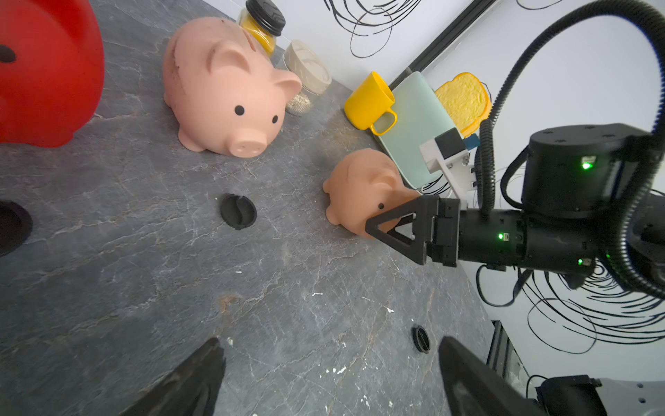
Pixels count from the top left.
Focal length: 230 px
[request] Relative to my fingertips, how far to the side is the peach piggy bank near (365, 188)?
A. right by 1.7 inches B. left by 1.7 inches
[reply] A. right by 1.7 inches
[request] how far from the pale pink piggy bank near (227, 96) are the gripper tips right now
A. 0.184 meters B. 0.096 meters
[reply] A. 0.184 meters
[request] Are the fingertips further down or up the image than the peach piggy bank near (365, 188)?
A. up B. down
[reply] B. down
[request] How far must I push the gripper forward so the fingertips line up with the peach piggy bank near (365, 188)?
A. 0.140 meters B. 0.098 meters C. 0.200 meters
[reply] C. 0.200 meters
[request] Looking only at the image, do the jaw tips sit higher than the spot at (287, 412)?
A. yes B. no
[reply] A. yes
